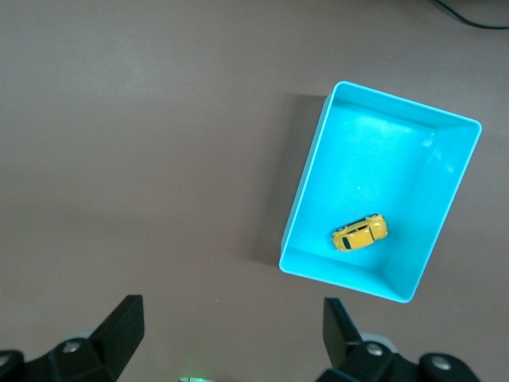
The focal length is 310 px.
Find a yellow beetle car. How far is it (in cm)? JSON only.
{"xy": [352, 236], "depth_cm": 57.6}
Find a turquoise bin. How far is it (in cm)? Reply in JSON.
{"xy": [390, 155], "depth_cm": 58.4}
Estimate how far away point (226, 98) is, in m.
0.57
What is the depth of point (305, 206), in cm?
60.5
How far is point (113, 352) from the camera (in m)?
0.12
